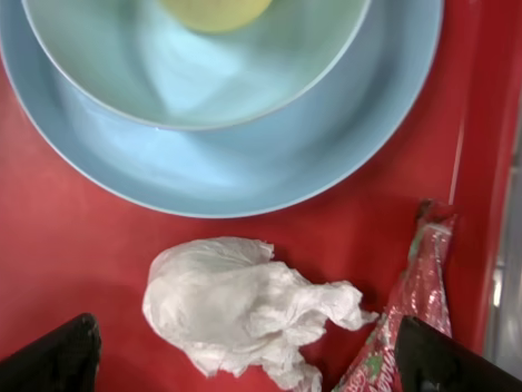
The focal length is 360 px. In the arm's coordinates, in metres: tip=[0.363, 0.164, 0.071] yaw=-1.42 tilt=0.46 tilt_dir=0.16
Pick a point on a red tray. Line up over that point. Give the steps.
Red tray: pixel (26, 250)
Going straight down, the gripper lands at: (247, 289)
Offset right in the image ≈ -0.108 m
Offset up in the image ≈ 0.012 m
Image right, in the arm's axes = (cos(yaw), sin(yaw)) = (cos(-1.42), sin(-1.42)) = (0.150, -0.989)
Image up, in the arm's axes = (-sin(yaw), cos(yaw)) = (0.989, 0.150)
Move = offset right × image right + offset up × image up = -0.108 × (0.150, -0.989) + 0.012 × (0.989, 0.150) = (-0.004, 0.109) m
New position = tip + move = (0.363, 0.164) + (-0.004, 0.109) = (0.359, 0.273) m
Distance to move = √((-0.004)² + 0.109²) = 0.109 m
Lined up before moving (within 0.02 m)? 0.109 ≥ 0.02, so no
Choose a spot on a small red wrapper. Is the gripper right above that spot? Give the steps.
Small red wrapper: pixel (370, 382)
Going straight down, the gripper lands at: (247, 289)
Offset right in the image ≈ 0.056 m
Offset up in the image ≈ -0.047 m
Image right, in the arm's axes = (cos(yaw), sin(yaw)) = (cos(-1.42), sin(-1.42)) = (0.150, -0.989)
Image up, in the arm's axes = (-sin(yaw), cos(yaw)) = (0.989, 0.150)
Move = offset right × image right + offset up × image up = 0.056 × (0.150, -0.989) + (-0.047) × (0.989, 0.150) = (-0.038, -0.062) m
New position = tip + move = (0.363, 0.164) + (-0.038, -0.062) = (0.325, 0.102) m
Distance to move = √((-0.038)² + (-0.062)²) = 0.073 m
Lined up (within 0.02 m)? 0.073 ≥ 0.02, so no
